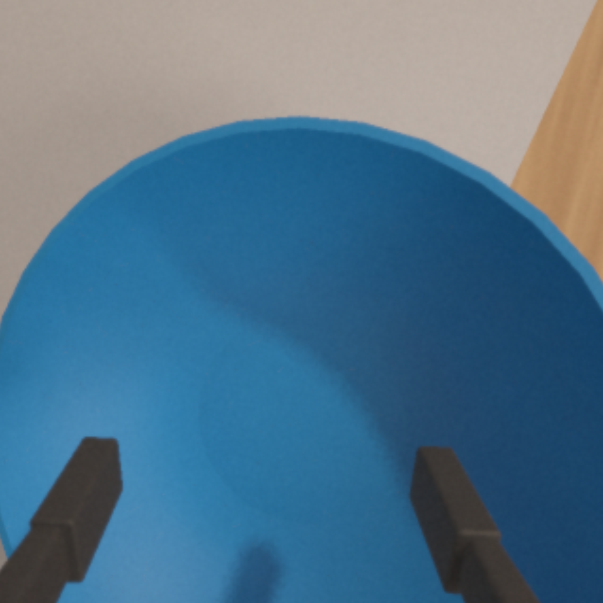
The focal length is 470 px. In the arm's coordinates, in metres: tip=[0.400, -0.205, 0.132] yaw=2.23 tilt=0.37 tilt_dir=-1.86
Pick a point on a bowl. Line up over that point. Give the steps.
Bowl: pixel (314, 401)
Spot straight below the gripper: (304, 406)
Error right in the image ≈ 0.004 m
Error up in the image ≈ 0.002 m
Image right, in the arm's axes = (cos(yaw), sin(yaw)) = (cos(2.23), sin(2.23)) = (-0.612, 0.790)
Image up, in the arm's axes = (-sin(yaw), cos(yaw)) = (-0.790, -0.612)
Move = error right × image right + error up × image up = 0.004 × (-0.612, 0.790) + 0.002 × (-0.790, -0.612) = (-0.004, 0.002) m
Target = tip + move = (0.400, -0.205) + (-0.004, 0.002) = (0.396, -0.203) m
Distance to move = √((-0.004)² + 0.002²) = 0.004 m
Lined up before moving (within 0.02 m)? 0.004 < 0.02, so yes
